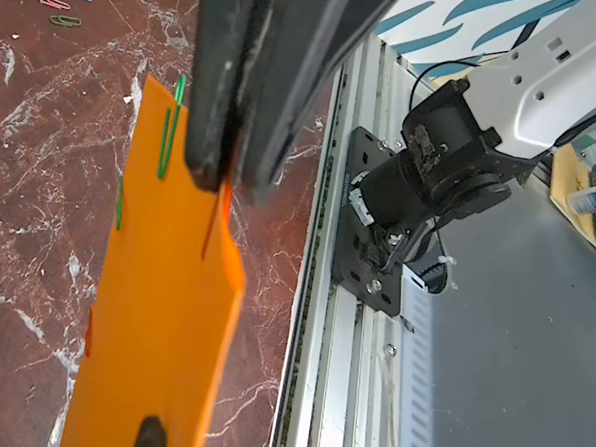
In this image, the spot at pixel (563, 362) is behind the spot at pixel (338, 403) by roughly 239 mm.
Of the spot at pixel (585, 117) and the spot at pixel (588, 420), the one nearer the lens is the spot at pixel (585, 117).
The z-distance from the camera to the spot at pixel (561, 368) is 642 mm.
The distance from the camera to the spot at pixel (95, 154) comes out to 347 mm.
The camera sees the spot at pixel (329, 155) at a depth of 552 mm.
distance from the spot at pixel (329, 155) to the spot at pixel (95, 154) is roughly 273 mm
